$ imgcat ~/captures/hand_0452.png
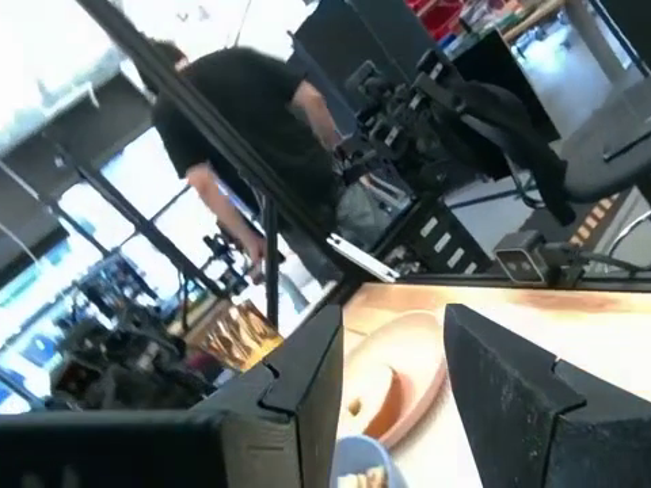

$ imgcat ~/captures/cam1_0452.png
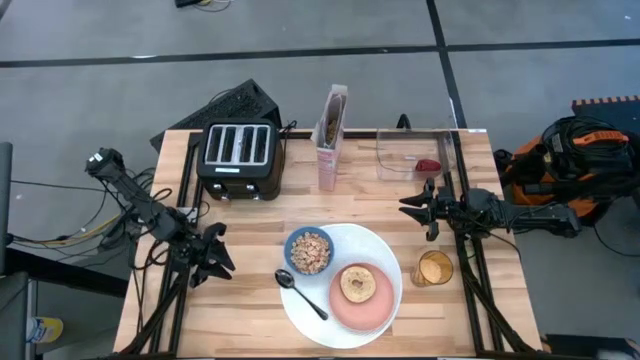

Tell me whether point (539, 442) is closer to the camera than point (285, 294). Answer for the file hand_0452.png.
yes
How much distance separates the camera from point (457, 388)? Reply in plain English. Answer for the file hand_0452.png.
0.093 m, roughly.
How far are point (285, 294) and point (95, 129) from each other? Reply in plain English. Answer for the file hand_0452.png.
Just about 3.363 m.
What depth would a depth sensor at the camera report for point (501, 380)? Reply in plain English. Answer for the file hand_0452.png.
Depth: 0.072 m.
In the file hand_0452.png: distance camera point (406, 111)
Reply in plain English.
About 0.777 m.
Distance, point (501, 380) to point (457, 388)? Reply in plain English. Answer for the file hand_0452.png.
They're about 0.023 m apart.
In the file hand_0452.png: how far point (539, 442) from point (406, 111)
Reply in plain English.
0.772 m
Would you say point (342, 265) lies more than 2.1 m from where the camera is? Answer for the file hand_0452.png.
no
